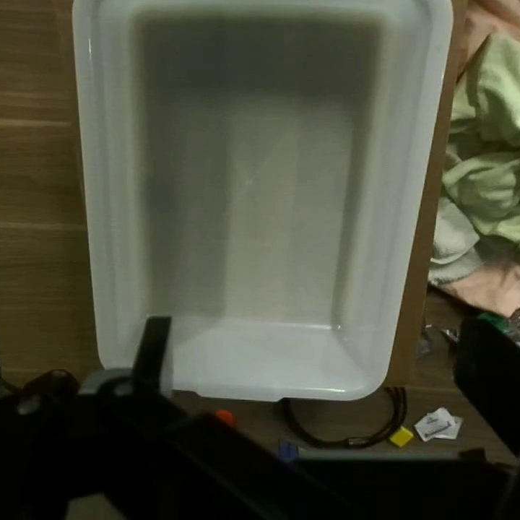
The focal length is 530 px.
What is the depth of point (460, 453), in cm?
95.5
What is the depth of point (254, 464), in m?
0.085
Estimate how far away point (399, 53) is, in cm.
42.4
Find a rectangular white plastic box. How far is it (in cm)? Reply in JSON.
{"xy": [261, 100], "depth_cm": 48.3}
